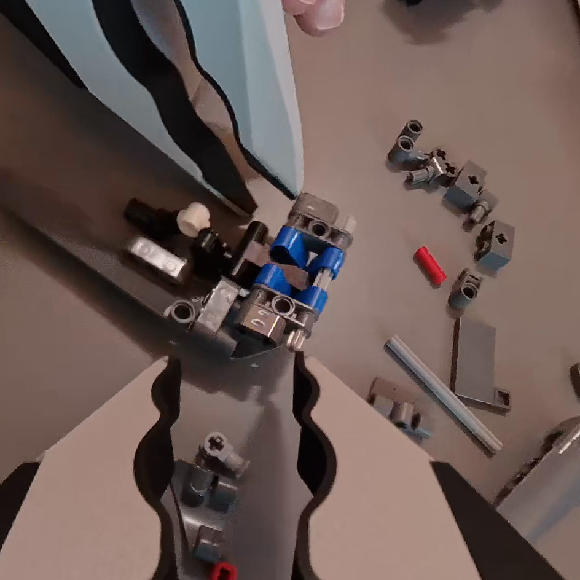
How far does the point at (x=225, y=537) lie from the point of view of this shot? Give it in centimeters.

About 13.7 cm.

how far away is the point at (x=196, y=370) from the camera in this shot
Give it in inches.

Estimated at 6.3 in.

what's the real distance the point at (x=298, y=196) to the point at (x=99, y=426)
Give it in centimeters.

It's about 10.9 cm.

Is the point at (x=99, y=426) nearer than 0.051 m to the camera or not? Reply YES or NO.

NO

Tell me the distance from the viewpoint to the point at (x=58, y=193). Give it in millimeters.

It's about 175 mm away.

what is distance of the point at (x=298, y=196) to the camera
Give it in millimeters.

Its depth is about 179 mm.

